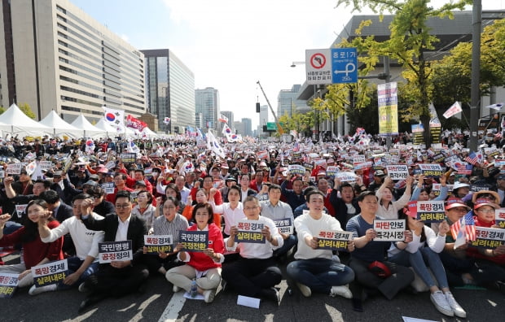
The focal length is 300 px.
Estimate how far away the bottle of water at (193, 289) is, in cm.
423.4
